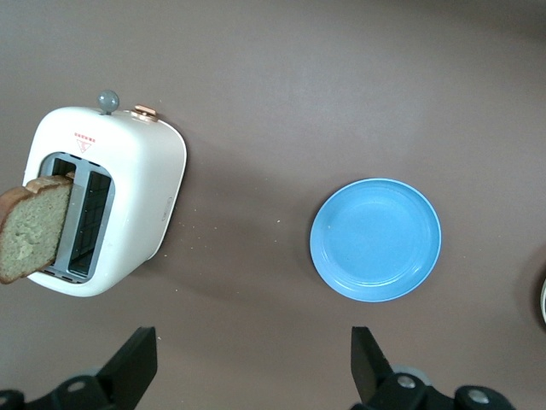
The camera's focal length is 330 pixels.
Query: For a person standing where the camera is and facing the same way, which hand, left or right, is farther from the toaster?
Result: right
Query: Suppose the toaster were carried across to the other side of the gripper. Would the gripper then be to the left of it, as the camera sees it?
Result: yes
Query: Starting from the centre of the picture, which direction leads toward the blue plate at column 376, row 232, left or right?
Result: right
Query: If the hand sits mid-frame, which side of it, left or right, has less room to spare because of the blue plate at column 376, row 232?
Result: right
